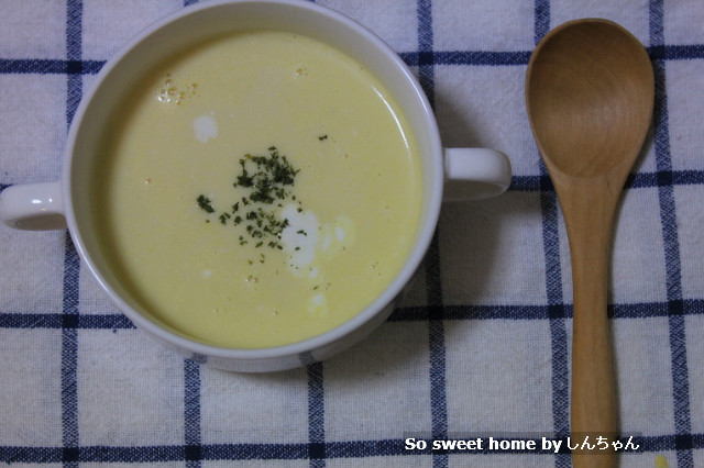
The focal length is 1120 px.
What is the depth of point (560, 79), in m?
0.398
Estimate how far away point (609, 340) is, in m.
0.391
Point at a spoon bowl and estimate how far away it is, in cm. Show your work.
Position in the image: (590, 97)
Opposite edges: (587, 176), (591, 20)
Size in pixels = sqrt((591 - 587)^2 + (176 - 20)^2) = 156 px
Actual size ≈ 5.5 cm
Distance from the camera = focal length * actual size / size in pixels = 1120 * 5.5 / 156 = 39.5 cm
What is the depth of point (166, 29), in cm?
35.8
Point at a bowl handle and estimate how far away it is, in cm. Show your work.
Position in the image: (475, 174)
Opposite edges: (446, 177), (510, 170)
Size in pixels = sqrt((510 - 446)^2 + (177 - 170)^2) = 64 px
Actual size ≈ 2.0 cm
Distance from the camera = focal length * actual size / size in pixels = 1120 * 2.0 / 64 = 35.0 cm
